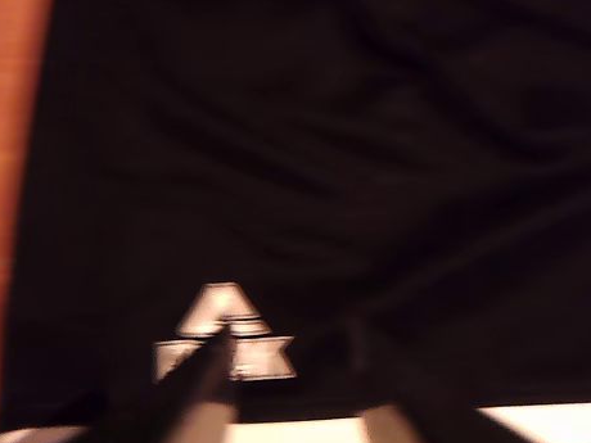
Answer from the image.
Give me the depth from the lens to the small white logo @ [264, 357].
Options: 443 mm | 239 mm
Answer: 239 mm
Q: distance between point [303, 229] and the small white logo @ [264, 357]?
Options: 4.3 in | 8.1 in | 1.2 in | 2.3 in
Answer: 2.3 in
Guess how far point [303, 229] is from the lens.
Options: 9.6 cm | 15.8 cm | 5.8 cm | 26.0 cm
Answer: 26.0 cm
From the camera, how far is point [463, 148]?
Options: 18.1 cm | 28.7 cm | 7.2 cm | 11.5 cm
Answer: 28.7 cm
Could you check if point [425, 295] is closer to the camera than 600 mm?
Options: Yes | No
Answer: Yes
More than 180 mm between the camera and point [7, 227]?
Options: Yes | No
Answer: Yes
